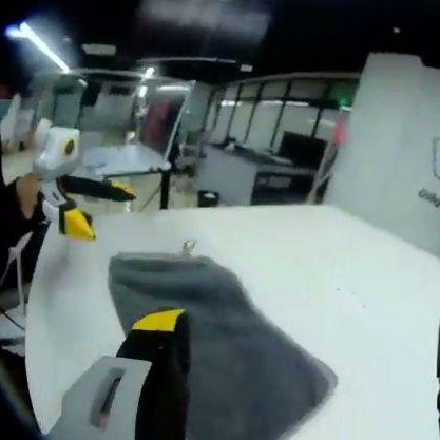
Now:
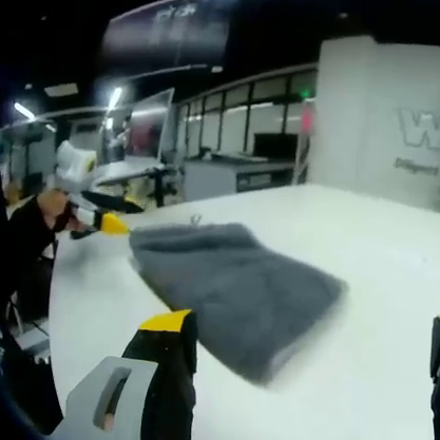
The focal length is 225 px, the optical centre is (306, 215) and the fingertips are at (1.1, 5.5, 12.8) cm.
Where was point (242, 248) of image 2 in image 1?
[229, 308]
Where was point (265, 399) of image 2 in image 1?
out of view
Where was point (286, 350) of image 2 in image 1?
out of view
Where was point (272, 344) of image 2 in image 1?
out of view
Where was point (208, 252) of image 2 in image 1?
[191, 305]
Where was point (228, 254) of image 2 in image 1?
[212, 314]
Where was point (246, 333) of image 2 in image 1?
[217, 430]
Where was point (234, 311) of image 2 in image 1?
[207, 401]
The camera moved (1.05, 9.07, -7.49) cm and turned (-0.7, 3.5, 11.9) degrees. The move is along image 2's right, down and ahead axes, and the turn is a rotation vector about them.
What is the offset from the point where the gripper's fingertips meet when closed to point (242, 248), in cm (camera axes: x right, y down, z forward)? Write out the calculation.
Same point in image 1: (229, 308)
Lens distortion: too large to triangulate
Estimated depth: about 35.1 cm
Right of the camera: about -10.4 cm
Down from the camera: about 5.4 cm
Offset = (right, down, depth) - fingertips = (-10.4, 5.4, 35.1) - (1.1, 5.5, 12.8) = (-11.5, -0.1, 22.3) cm
Would the fingertips close on that exact spot? no
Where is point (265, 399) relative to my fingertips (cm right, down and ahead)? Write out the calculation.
Same point in image 1: out of view, so can't triangulate
Estimated depth: about 14.1 cm
Right of the camera: about -3.5 cm
Down from the camera: about 15.7 cm
Offset = (right, down, depth) - fingertips = (-3.5, 15.7, 14.1) - (1.1, 5.5, 12.8) = (-4.6, 10.2, 1.3) cm
Would the fingertips close on that exact spot? no
